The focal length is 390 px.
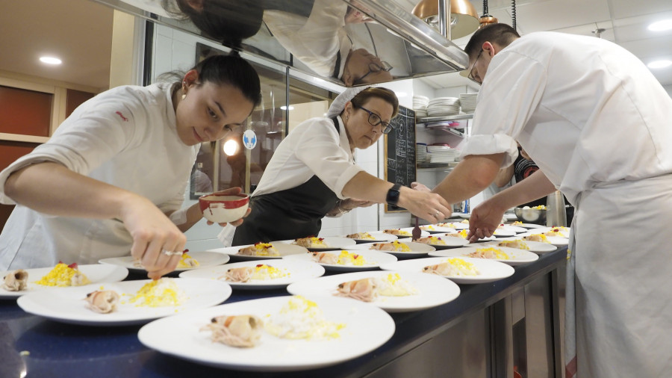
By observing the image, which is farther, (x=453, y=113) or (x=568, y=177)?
(x=453, y=113)

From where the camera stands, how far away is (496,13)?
165 inches

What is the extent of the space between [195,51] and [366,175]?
2.06 m

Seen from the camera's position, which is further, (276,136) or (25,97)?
(25,97)

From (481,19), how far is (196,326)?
8.76 feet

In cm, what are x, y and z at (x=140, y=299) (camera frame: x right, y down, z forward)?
(-41, 23, 82)

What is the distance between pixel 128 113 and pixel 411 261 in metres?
1.11

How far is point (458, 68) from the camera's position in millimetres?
2027

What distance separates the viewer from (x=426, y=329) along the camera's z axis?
32.6 inches

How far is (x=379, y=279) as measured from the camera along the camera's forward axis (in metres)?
0.98

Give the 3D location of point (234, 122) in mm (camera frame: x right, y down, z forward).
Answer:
(-402, -261, 1551)

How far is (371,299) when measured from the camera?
859mm

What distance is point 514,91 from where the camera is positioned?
1.43 meters

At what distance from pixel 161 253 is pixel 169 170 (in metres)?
0.92

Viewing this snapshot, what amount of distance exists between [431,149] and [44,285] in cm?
562

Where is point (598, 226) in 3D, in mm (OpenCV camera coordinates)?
(872, 125, 1306)

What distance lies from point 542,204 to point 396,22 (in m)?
3.46

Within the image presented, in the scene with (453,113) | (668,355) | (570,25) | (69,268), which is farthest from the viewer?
(453,113)

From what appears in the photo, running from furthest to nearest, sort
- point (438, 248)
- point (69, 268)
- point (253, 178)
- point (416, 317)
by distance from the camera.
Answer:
point (253, 178) → point (438, 248) → point (69, 268) → point (416, 317)

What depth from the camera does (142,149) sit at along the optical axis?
152 cm

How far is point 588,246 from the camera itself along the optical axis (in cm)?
134

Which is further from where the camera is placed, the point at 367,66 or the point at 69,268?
the point at 367,66

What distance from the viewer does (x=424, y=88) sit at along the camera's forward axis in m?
6.70
